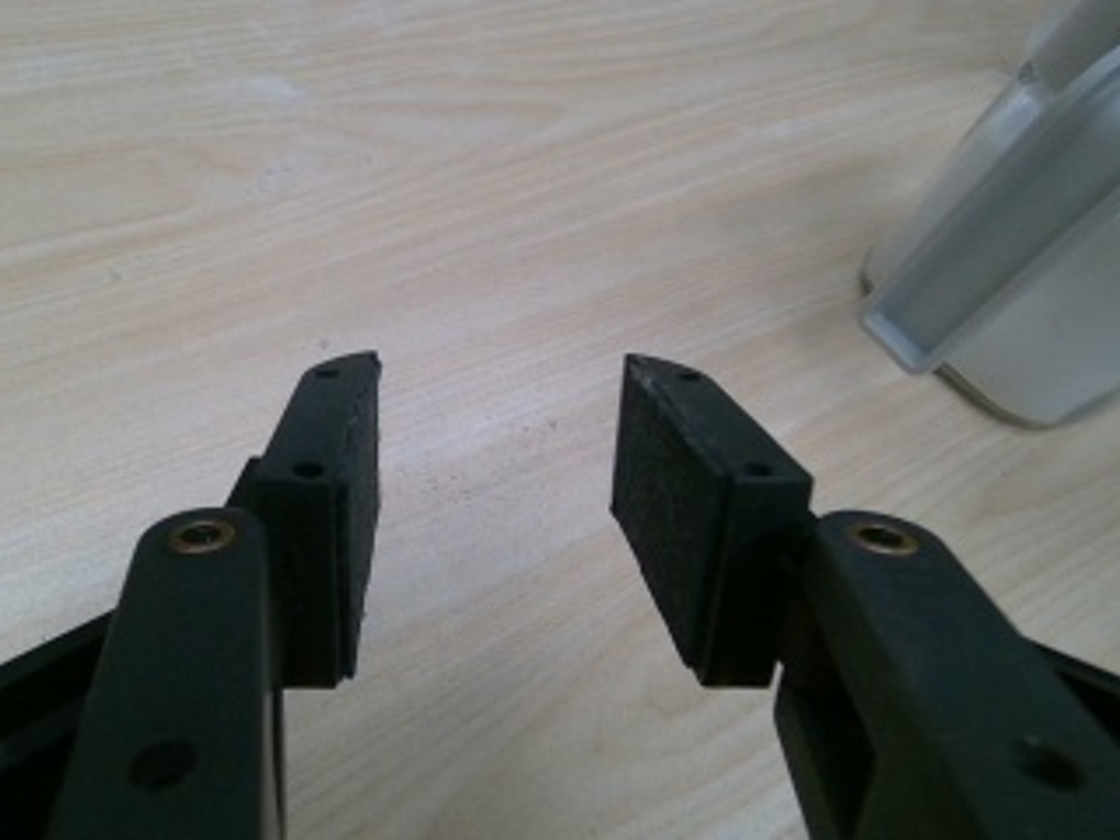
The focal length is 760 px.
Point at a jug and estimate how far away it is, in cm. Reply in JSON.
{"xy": [1030, 271], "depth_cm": 15.3}
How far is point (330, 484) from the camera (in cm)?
7.8
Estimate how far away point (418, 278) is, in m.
0.199
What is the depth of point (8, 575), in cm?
13.9
